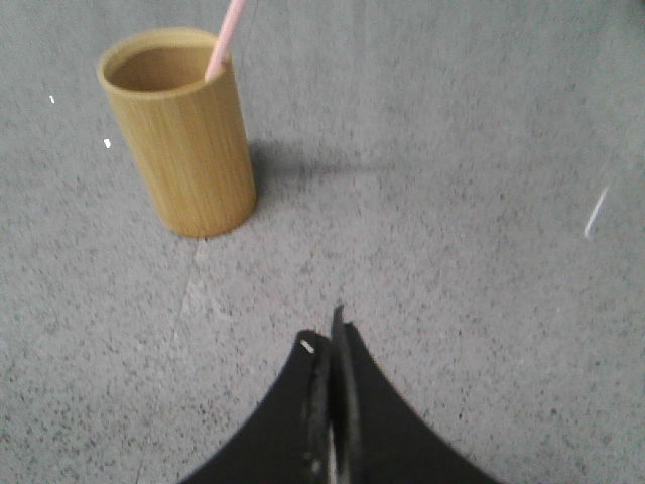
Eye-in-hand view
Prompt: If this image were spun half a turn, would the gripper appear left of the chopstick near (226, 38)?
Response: Yes.

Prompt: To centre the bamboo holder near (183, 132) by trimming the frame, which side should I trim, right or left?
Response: Right.

